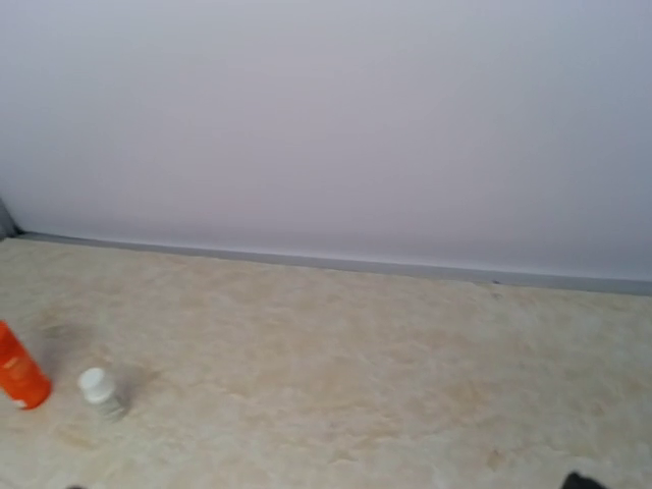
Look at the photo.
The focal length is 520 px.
Is the gap between the camera and the red cylindrical bottle near (18, 375) smaller than 90 centimeters? Return JSON. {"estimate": true}
Is the gap between the camera and pixel (265, 182) smaller than 30 centimeters? Return JSON. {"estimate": false}
Is the gap between the camera and the small white-capped bottle near (102, 392) smaller than 40 centimeters? Return JSON. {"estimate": false}
Is the gap between the camera and pixel (518, 199) smaller than 30 centimeters? Return JSON. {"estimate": false}
Is the gap between the camera and pixel (352, 164) smaller than 29 centimeters? Return JSON. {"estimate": false}
Is the gap between the camera and pixel (307, 348) smaller than 100 centimeters? Return JSON. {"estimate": true}
what depth is pixel (533, 192) at
Report lengths in cm. Return JSON. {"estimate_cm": 56.0}
Length of the straight line joining the small white-capped bottle near (102, 392) and the red cylindrical bottle near (18, 375), in cm? Return JSON. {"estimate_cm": 12.1}
